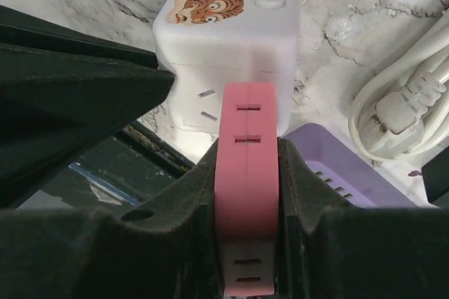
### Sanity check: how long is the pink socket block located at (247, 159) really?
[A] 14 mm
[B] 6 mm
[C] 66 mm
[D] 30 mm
[C] 66 mm

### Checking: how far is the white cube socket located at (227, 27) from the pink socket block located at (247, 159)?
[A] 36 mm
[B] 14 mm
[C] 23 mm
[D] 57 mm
[D] 57 mm

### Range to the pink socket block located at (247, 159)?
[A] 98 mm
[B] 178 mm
[A] 98 mm

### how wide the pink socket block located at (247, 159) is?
16 mm

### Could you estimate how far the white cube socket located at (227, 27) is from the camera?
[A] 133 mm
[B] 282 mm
[A] 133 mm

